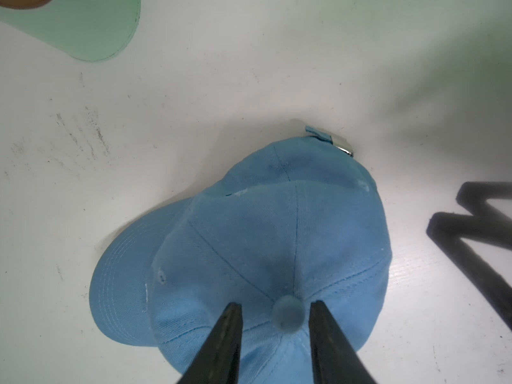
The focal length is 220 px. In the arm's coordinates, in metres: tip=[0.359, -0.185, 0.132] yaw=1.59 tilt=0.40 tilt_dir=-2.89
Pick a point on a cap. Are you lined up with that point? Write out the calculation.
Cap: pixel (302, 205)
Where the gripper would land: (278, 298)
Error right in the image ≈ 0.012 m
Error up in the image ≈ 0.040 m
Image right, in the arm's axes = (cos(yaw), sin(yaw)) = (cos(1.59), sin(1.59)) = (-0.019, 1.000)
Image up, in the arm's axes = (-sin(yaw), cos(yaw)) = (-1.000, -0.019)
Move = error right × image right + error up × image up = 0.012 × (-0.019, 1.000) + 0.040 × (-1.000, -0.019) = (-0.040, 0.011) m
Goal = tip + move = (0.359, -0.185) + (-0.040, 0.011) = (0.319, -0.174) m
Distance to move = √((-0.040)² + 0.011²) = 0.041 m
Lined up (within 0.02 m)? 0.041 ≥ 0.02, so no
